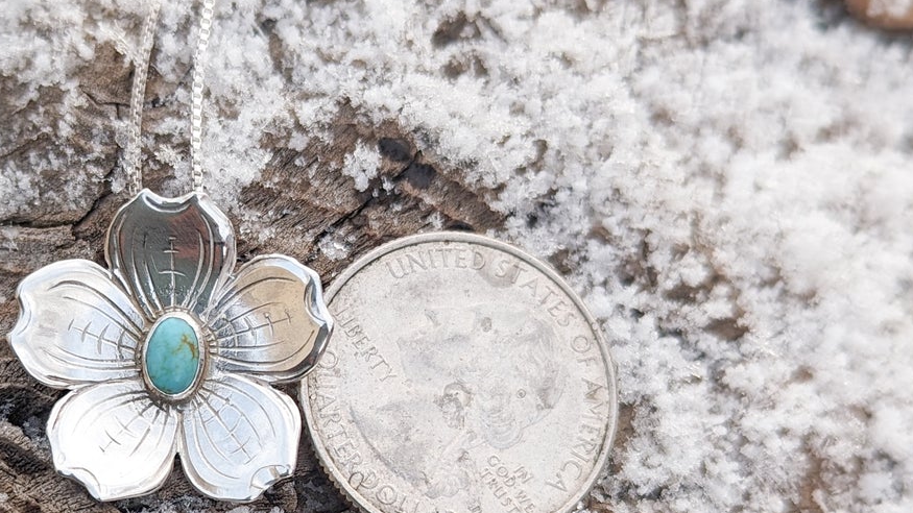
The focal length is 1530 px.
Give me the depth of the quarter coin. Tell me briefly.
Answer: 11.5 centimetres.
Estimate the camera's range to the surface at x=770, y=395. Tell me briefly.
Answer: The depth is 11.6 centimetres.
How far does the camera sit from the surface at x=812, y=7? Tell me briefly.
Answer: Looks like 12.8 centimetres.
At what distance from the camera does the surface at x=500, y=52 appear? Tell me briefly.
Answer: Around 12.2 centimetres.
